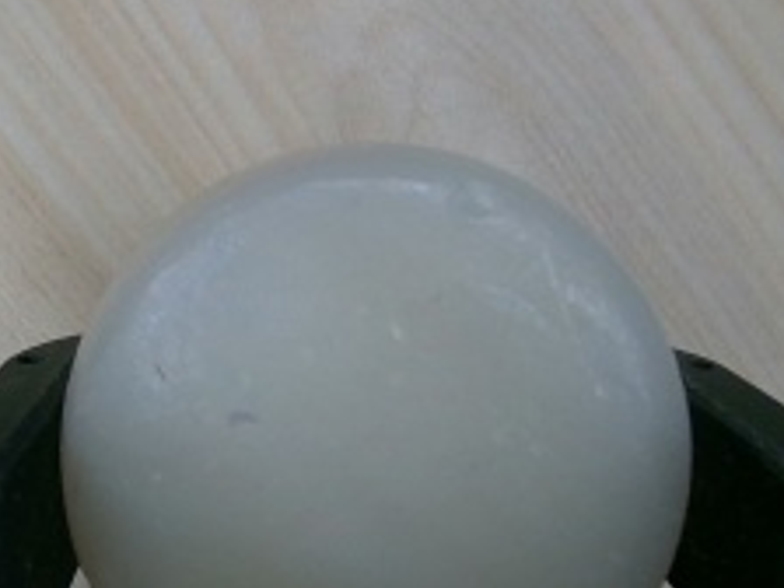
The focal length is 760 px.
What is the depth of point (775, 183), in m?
0.148
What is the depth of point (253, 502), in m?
0.072
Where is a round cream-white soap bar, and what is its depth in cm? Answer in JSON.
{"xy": [376, 418], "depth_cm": 7.0}
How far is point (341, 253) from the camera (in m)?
0.071
